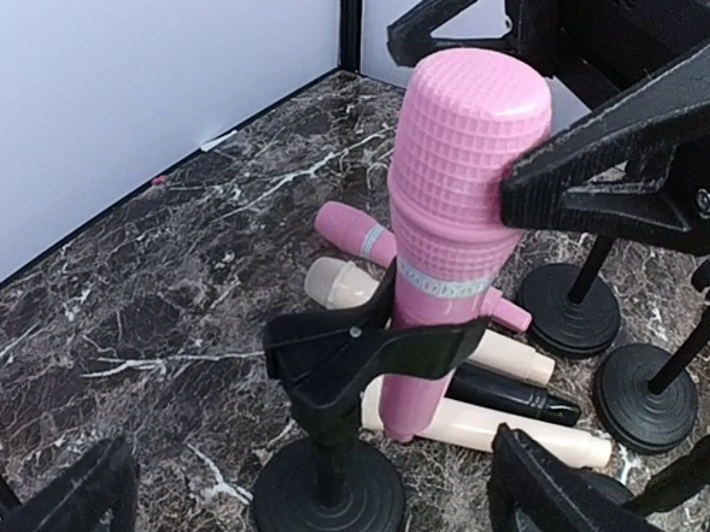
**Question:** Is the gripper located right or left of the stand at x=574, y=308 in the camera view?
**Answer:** left

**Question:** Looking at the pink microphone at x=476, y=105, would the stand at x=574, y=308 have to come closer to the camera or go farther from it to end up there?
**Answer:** closer

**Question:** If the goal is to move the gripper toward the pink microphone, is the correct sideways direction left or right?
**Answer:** right

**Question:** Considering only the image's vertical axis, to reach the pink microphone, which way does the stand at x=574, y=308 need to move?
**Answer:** up

